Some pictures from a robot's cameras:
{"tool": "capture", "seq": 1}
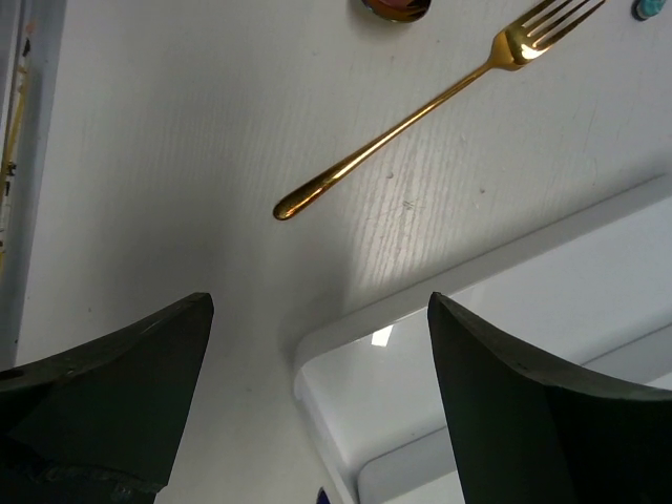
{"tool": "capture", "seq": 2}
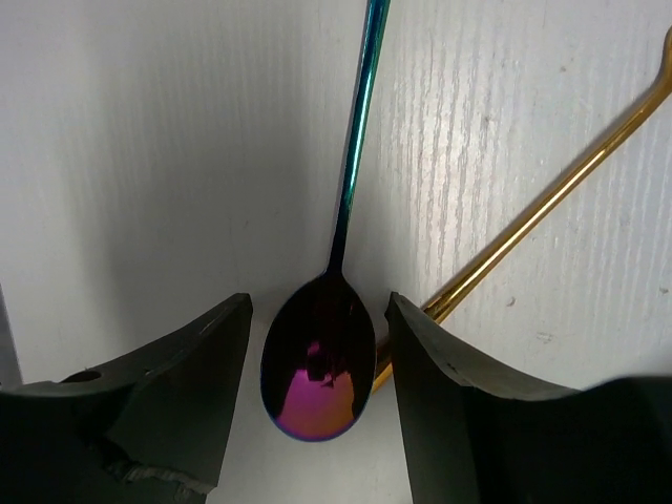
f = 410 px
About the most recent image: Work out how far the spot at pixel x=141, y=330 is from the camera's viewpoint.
Around 15.6 cm.
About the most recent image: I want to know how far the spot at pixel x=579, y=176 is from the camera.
Around 13.7 cm.
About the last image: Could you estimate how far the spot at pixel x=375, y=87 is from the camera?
Around 13.2 cm.
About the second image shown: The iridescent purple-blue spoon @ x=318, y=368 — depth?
Around 13.9 cm.
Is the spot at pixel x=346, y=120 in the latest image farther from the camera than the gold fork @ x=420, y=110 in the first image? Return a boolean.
False
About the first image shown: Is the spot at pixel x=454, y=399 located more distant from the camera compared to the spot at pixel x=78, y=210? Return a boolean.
False
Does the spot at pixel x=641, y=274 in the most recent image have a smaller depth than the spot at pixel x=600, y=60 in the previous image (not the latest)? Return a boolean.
True
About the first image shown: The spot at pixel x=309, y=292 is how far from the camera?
Around 24.2 cm.
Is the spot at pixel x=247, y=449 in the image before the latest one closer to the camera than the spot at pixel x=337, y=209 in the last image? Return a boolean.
False
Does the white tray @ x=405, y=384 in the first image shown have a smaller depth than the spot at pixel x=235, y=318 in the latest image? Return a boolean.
False
